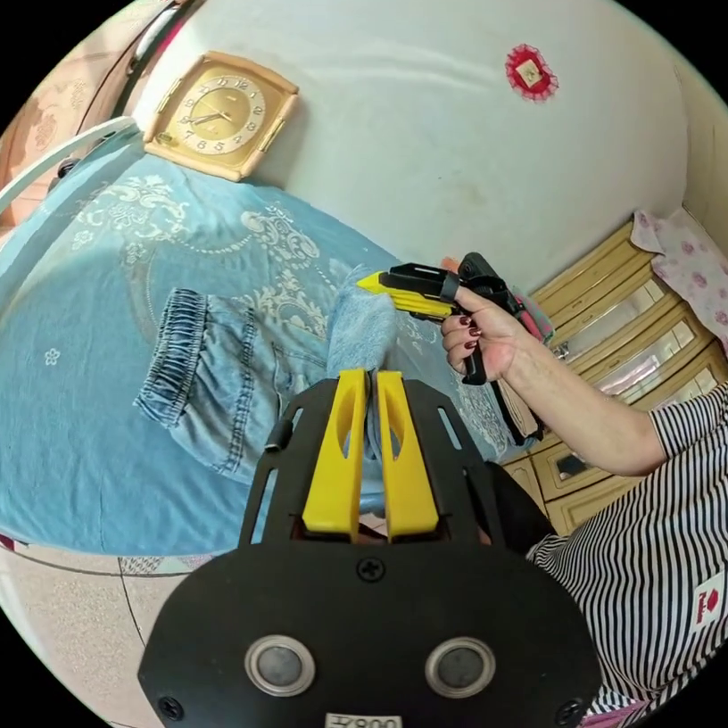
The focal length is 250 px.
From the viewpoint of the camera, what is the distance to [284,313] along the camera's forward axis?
581mm

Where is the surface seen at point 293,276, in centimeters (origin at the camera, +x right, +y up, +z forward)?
(-20.2, 25.2, 68.2)

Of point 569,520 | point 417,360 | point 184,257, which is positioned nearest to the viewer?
point 184,257

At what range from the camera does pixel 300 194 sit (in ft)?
3.31

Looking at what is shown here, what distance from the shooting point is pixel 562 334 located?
5.773 ft

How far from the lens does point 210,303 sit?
14.30 inches

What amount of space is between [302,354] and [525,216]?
1749 mm

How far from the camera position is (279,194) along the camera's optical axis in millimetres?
900

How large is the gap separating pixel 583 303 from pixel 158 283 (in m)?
2.65

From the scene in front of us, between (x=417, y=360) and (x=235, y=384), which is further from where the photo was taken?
(x=417, y=360)

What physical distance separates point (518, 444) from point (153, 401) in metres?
1.41

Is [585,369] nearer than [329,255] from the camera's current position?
No

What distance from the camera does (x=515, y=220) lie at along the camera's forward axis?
53.14 inches

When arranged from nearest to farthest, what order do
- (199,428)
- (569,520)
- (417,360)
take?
1. (199,428)
2. (417,360)
3. (569,520)

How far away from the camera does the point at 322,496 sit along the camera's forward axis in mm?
65

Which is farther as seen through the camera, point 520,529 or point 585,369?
point 585,369

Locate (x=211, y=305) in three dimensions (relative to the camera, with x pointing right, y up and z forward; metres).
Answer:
(-0.249, 0.098, 0.365)

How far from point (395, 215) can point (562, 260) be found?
1693 mm

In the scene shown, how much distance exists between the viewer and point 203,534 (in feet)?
0.83

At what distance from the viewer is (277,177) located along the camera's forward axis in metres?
0.91

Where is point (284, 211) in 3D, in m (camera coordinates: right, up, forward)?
(-0.306, 0.584, 0.843)

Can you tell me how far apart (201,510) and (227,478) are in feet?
0.20

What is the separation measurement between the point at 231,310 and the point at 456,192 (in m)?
1.35
